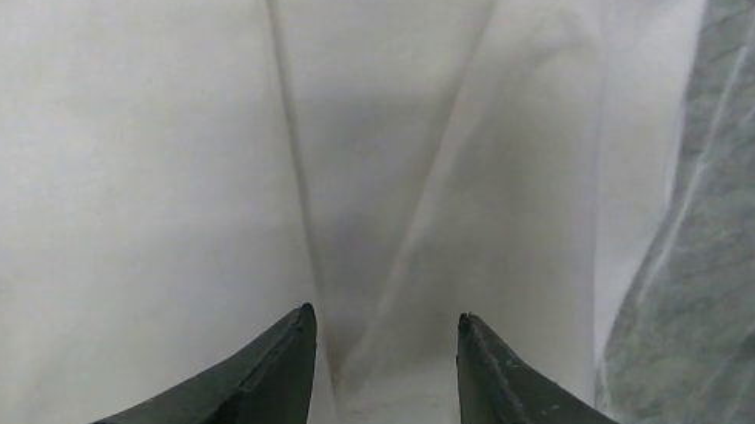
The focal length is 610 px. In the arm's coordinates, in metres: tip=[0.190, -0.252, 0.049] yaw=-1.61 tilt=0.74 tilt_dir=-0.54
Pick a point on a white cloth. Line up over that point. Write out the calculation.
White cloth: pixel (218, 104)
Where the gripper would land: (341, 283)
Offset right in the image ≈ -0.033 m
Offset up in the image ≈ 0.053 m
Image right, in the arm's axes = (cos(yaw), sin(yaw)) = (cos(-1.61), sin(-1.61)) = (-0.039, -0.999)
Image up, in the arm's axes = (-sin(yaw), cos(yaw)) = (0.999, -0.039)
Move = offset right × image right + offset up × image up = -0.033 × (-0.039, -0.999) + 0.053 × (0.999, -0.039) = (0.054, 0.031) m
New position = tip + move = (0.190, -0.252) + (0.054, 0.031) = (0.244, -0.221) m
Distance to move = √(0.054² + 0.031²) = 0.062 m
Already lined up (within 0.02 m)? 0.062 ≥ 0.02, so no
